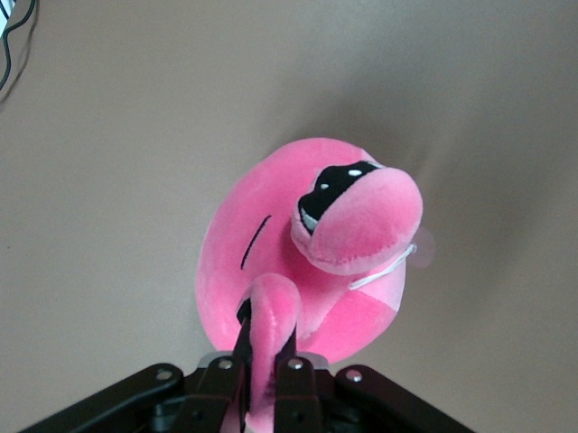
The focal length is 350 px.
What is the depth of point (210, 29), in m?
0.343
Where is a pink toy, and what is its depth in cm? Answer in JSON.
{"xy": [310, 234], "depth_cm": 15.8}
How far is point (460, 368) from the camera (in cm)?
38.7
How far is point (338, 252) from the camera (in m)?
0.150
